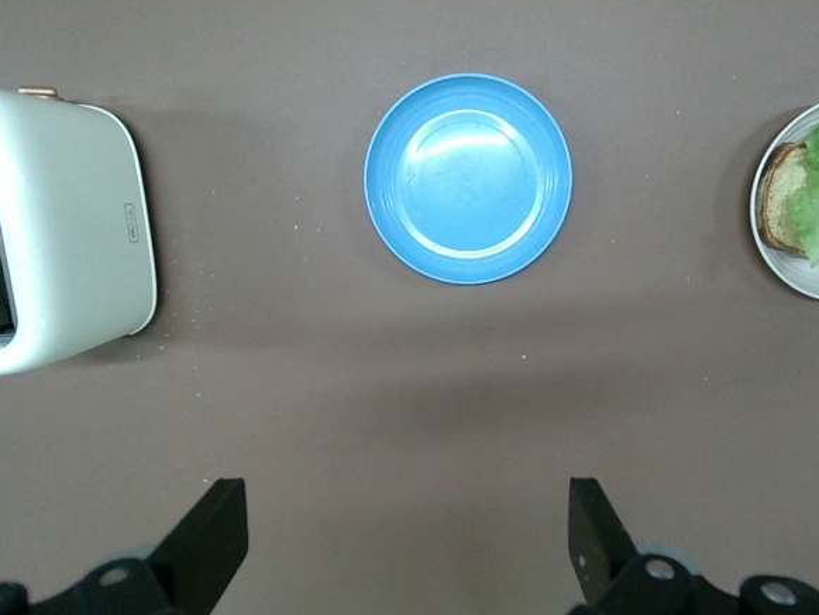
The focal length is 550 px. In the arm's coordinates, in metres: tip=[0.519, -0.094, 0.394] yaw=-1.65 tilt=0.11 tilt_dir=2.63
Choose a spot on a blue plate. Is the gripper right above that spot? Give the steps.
Blue plate: at (470, 162)
Spot straight below the gripper: (452, 270)
Error right in the image ≈ 0.019 m
Error up in the image ≈ 0.105 m
Image right, in the arm's axes = (cos(yaw), sin(yaw)) = (cos(-1.65), sin(-1.65)) = (-0.079, -0.997)
Image up, in the arm's axes = (-sin(yaw), cos(yaw)) = (0.997, -0.079)
Move = error right × image right + error up × image up = 0.019 × (-0.079, -0.997) + 0.105 × (0.997, -0.079) = (0.103, -0.027) m
Target = tip + move = (0.519, -0.094) + (0.103, -0.027) = (0.622, -0.121) m
Length of the move = √(0.103² + (-0.027)²) = 0.106 m
Lined up (within 0.02 m)? 0.106 ≥ 0.02, so no
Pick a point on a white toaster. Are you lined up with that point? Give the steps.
White toaster: at (71, 258)
Spot straight below the gripper: (452, 270)
Error right in the image ≈ -0.305 m
Error up in the image ≈ 0.034 m
Image right, in the arm's axes = (cos(yaw), sin(yaw)) = (cos(-1.65), sin(-1.65)) = (-0.079, -0.997)
Image up, in the arm's axes = (-sin(yaw), cos(yaw)) = (0.997, -0.079)
Move = error right × image right + error up × image up = -0.305 × (-0.079, -0.997) + 0.034 × (0.997, -0.079) = (0.058, 0.301) m
Target = tip + move = (0.519, -0.094) + (0.058, 0.301) = (0.577, 0.207) m
Length of the move = √(0.058² + 0.301²) = 0.307 m
Lined up (within 0.02 m)? 0.307 ≥ 0.02, so no
